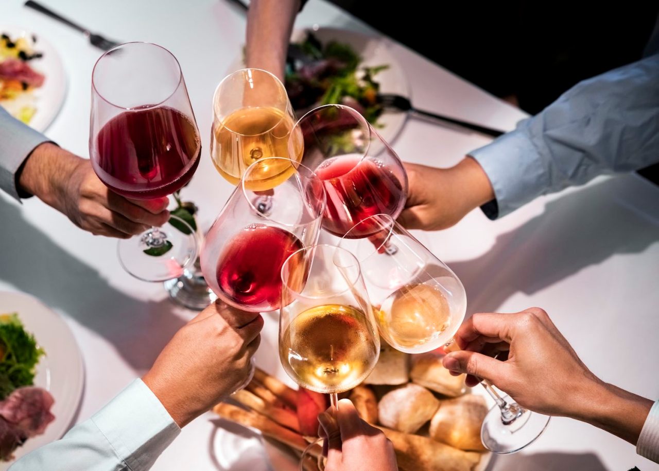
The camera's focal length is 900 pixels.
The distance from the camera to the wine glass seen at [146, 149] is 82.8 cm.
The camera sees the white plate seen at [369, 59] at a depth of 118.2 cm.
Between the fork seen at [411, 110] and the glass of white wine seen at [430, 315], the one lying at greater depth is the fork.
